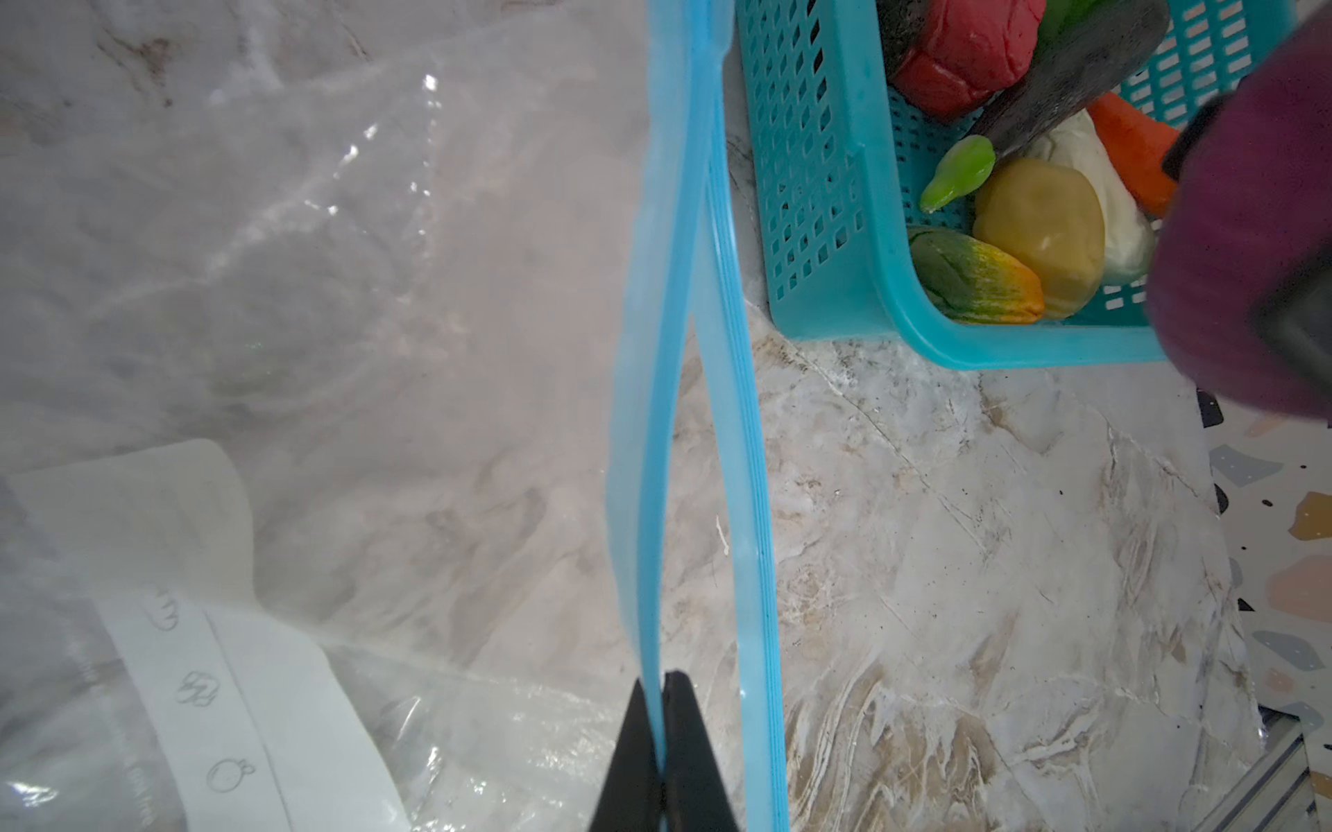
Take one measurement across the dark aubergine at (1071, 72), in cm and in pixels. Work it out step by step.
True size ≈ 3.9 cm
Edges: (1050, 44), (1093, 102)
Size in pixels = √((1093 − 1050)² + (102 − 44)²) = 72 px
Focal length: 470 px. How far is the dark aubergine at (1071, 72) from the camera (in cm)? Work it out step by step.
Distance from the camera = focal length × true size ÷ size in pixels = 470 × 3.9 ÷ 72 = 25.5 cm
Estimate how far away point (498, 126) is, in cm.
20.2
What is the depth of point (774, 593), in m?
0.24
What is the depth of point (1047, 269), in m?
0.27
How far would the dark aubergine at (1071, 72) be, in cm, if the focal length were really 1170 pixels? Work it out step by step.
Distance from the camera = focal length × true size ÷ size in pixels = 1170 × 3.9 ÷ 72 = 63.4 cm
